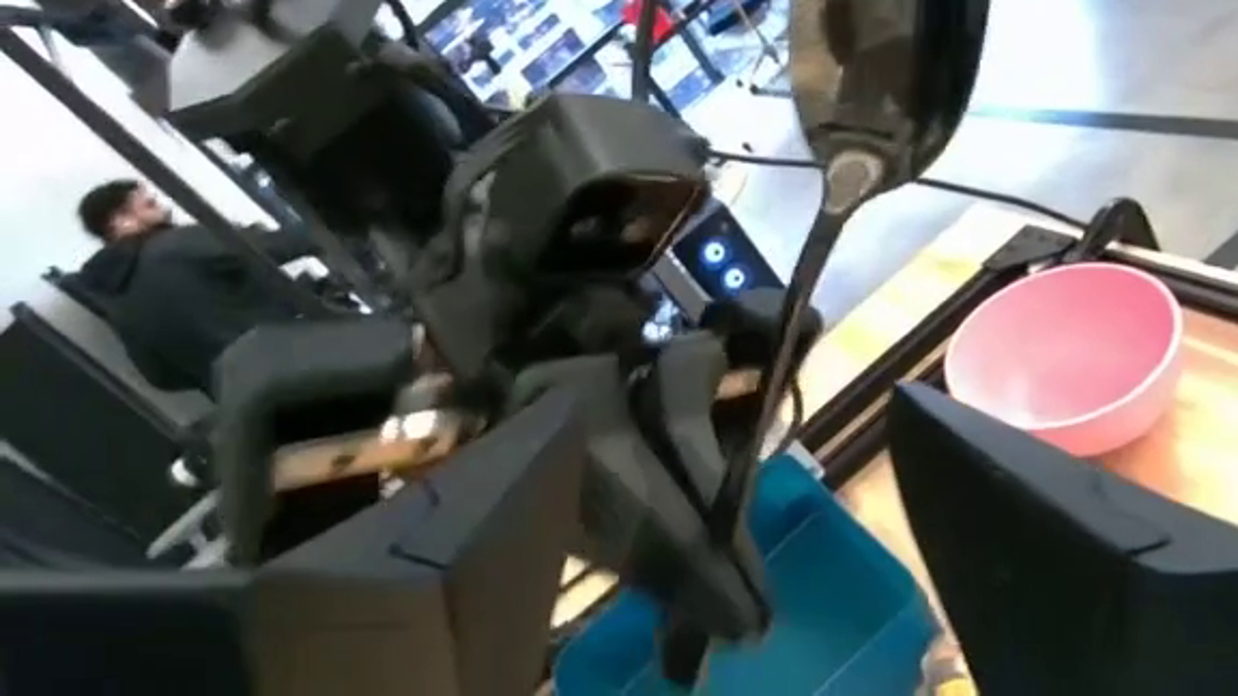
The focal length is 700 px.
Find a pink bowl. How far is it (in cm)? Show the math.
Pixel: (1062, 355)
Edges: (985, 304), (1173, 394)
Size in pixels = √((1173 - 985)² + (394 - 304)²) = 208 px
Real size ≈ 14.2 cm
Distance from the camera = focal length × real size / size in pixels = 700 × 14.2 / 208 = 47.8 cm
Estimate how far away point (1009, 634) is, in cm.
7.9
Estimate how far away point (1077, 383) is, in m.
0.503
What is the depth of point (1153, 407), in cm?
42.1
